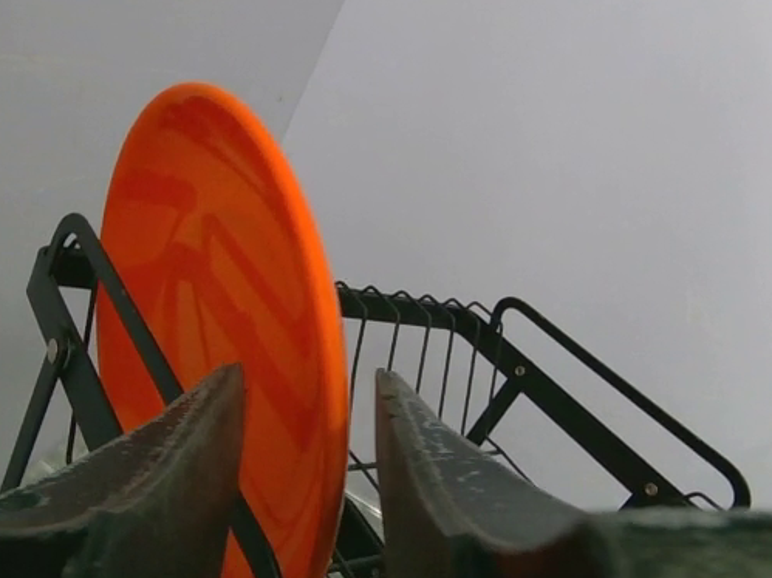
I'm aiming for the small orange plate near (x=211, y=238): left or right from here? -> Left.
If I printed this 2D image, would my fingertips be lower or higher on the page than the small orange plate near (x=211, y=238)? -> Lower.
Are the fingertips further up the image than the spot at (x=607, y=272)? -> No.
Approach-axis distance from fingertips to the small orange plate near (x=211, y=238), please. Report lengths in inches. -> 2.2 in.
